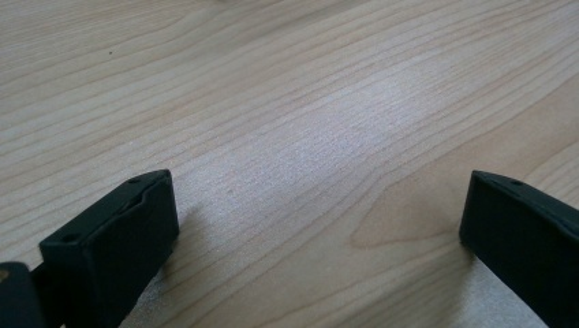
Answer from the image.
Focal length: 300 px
In this picture, how far from the camera is pixel (463, 71)? [meters] Digits only. 0.129
I'd like the distance from the camera to pixel (228, 170). [meters] Digits only. 0.107
How far into the scene is pixel (82, 175), counting from the camera? [meters] Digits only. 0.106
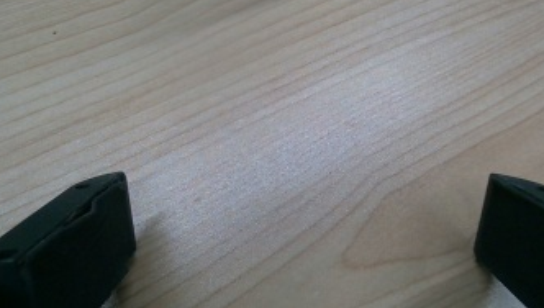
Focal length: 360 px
In this picture, how far from the camera is pixel (505, 122)? [meters] Digits only. 0.116
I'd like the distance from the camera to pixel (459, 284). [meters] Digits only. 0.092
How far into the scene is pixel (441, 112), counting from the camera? [meters] Digits only. 0.118
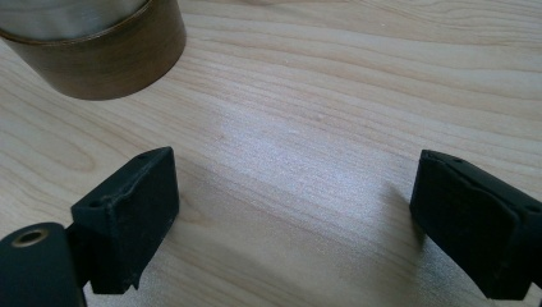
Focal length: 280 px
In this picture, how far from the camera is pixel (134, 242)? [meters] Digits only. 0.063
I'd like the distance from the camera to pixel (385, 96). [meters] Digits only. 0.122
How far into the scene is pixel (313, 68), counting from the camera? [meters] Digits only. 0.129
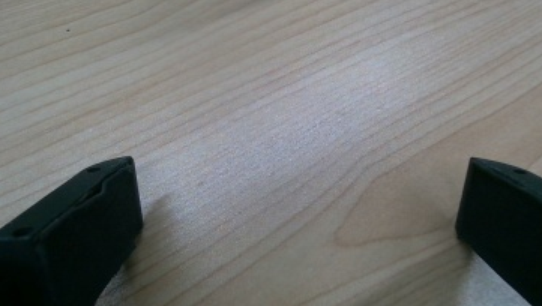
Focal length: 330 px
In this picture, how far from the camera is pixel (252, 72)? [meters] Digits only. 0.122
I'd like the distance from the camera to pixel (488, 107). [meters] Digits only. 0.117
How far into the scene is pixel (29, 146), counting from the camera? [meters] Digits only. 0.107
